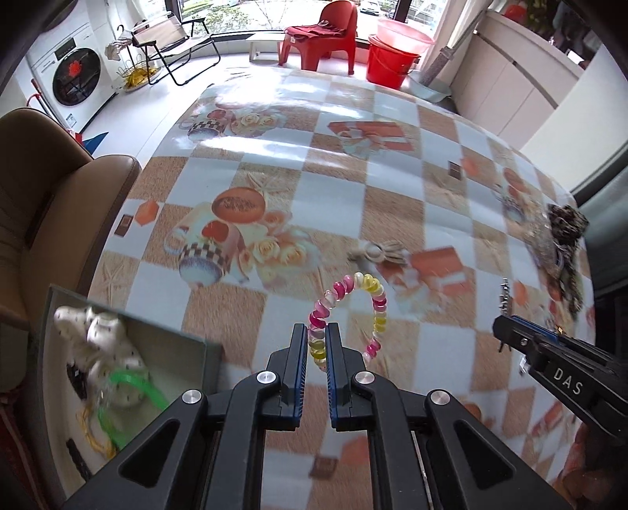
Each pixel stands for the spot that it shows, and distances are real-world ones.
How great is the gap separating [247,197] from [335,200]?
3.38 inches

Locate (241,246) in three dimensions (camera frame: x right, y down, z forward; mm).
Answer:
(-66, -19, 204)

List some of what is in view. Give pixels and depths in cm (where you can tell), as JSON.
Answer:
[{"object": "brown chair", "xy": [47, 219]}, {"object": "open box", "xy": [176, 353], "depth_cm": 16.4}, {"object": "green ring", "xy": [151, 394]}, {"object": "white dotted scrunchie", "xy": [102, 337]}]

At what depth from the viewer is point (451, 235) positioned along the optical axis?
22.9 cm

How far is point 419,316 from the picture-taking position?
0.199m

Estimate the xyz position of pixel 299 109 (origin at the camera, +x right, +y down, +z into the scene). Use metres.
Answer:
(-0.022, -0.203, 0.263)

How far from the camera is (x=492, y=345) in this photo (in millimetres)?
194

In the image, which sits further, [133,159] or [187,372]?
[133,159]

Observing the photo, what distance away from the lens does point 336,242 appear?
213mm

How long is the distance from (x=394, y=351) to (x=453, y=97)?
1.820 m

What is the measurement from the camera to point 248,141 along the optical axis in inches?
9.55

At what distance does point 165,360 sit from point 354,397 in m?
0.168

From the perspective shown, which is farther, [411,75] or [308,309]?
[411,75]

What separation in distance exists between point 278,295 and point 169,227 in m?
0.129

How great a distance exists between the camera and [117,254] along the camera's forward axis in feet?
0.618

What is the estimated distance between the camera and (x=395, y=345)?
0.188 meters

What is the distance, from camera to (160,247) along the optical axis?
19.6 centimetres

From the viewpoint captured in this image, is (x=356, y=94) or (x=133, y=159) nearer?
(x=356, y=94)
